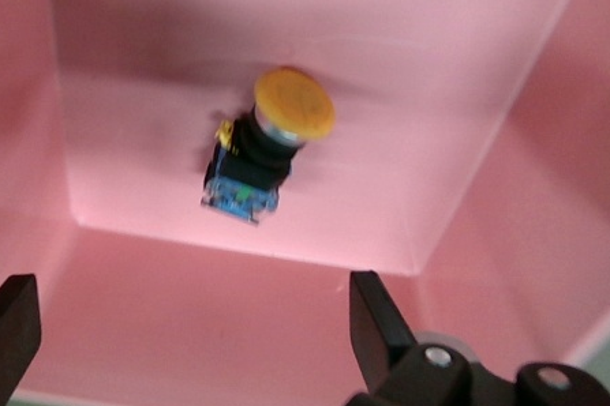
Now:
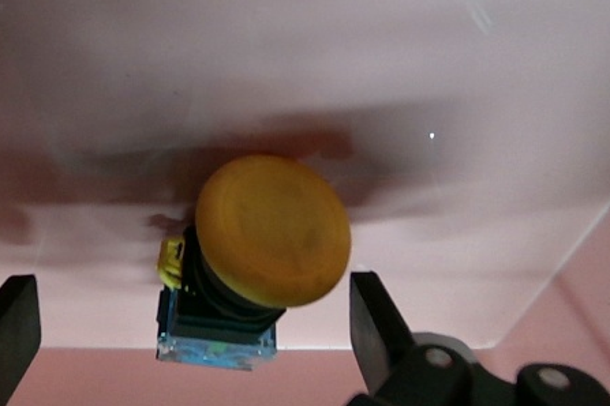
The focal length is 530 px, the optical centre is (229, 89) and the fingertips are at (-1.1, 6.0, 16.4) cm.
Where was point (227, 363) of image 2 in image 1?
[243, 213]
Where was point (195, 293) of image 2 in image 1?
[238, 151]
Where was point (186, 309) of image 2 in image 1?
[231, 158]
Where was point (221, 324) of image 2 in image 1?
[251, 169]
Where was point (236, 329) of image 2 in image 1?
[259, 173]
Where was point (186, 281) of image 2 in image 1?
[234, 143]
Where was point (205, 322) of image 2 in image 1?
[242, 165]
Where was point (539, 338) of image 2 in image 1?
[454, 264]
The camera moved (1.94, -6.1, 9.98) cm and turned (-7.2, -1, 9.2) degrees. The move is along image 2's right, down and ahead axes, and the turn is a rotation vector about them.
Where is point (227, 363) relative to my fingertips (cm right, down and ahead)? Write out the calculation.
Same point in image 1: (243, 213)
Lens distortion: small
With the camera's turn undone = (243, 213) rotated by (7.2, 1, -9.2) degrees = (266, 140)
Disparity in y = 140 - 363 = -223 px
Pixels from centre = 140 - 89 = 51 px
Depth = (focal length * move down - pixels from centre * move ahead) / disparity = (530 * (-6.1) - 51 * 9.98) / (-223) = (-3233 - 508.98) / (-223) = -3741.98 / (-223) = 16.8 cm
Right of the camera = (x - centre x) * depth / focal length = (227 - 229) * 16.8 / 530 = -0.1 cm
Down from the camera = (y - centre y) * depth / focal length = (363 - 89) * 16.8 / 530 = 8.7 cm
Offset = (right, down, depth) - fingertips = (-0.1, 8.7, 16.8) - (-1.1, 6.0, 16.4) = (1.0, 2.7, 0.4) cm
Is that point where the fingertips would close? no
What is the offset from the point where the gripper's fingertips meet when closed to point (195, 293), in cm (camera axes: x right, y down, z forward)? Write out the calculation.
Same point in image 1: (238, 151)
Lens distortion: small
With the camera's turn undone = (238, 151) rotated by (7.2, 1, -9.2) degrees = (252, 81)
Disparity in y = 81 - 293 = -212 px
Pixels from centre = 81 - 89 = -8 px
Depth = (focal length * move down - pixels from centre * move ahead) / disparity = (530 * (-6.1) - (-8) * 9.98) / (-212) = (-3233 - (-79.84)) / (-212) = -3153.16 / (-212) = 14.9 cm
Right of the camera = (x - centre x) * depth / focal length = (195 - 229) * 14.9 / 530 = -1.0 cm
Down from the camera = (y - centre y) * depth / focal length = (293 - 89) * 14.9 / 530 = 5.7 cm
Offset = (right, down, depth) - fingertips = (-1.0, 5.7, 14.9) - (-1.1, 6.0, 16.4) = (0.1, -0.3, -1.5) cm
Is that point where the fingertips would close? yes
